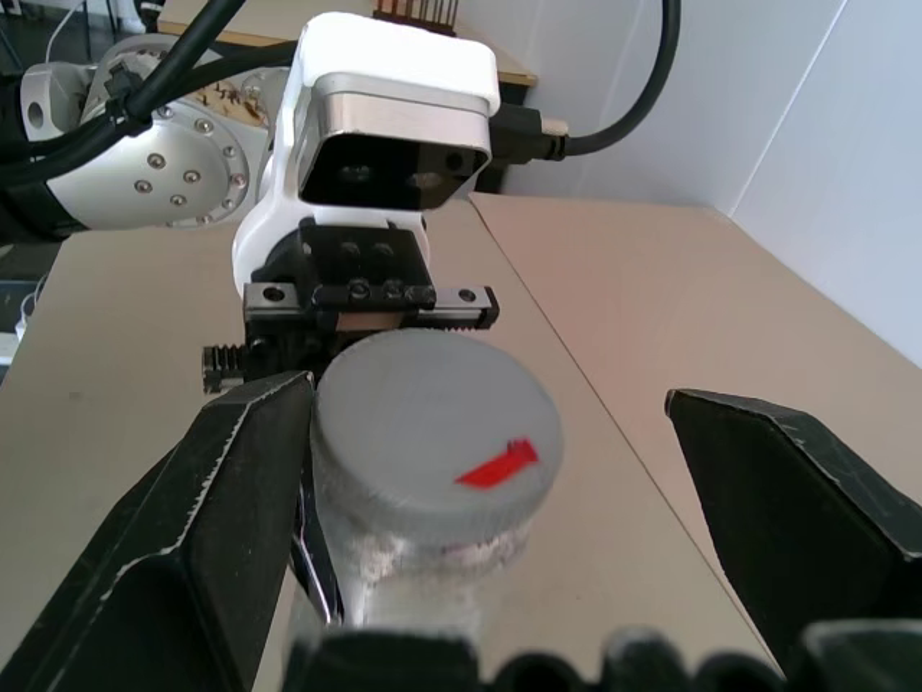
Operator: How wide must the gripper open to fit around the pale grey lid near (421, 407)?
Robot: 4 cm.
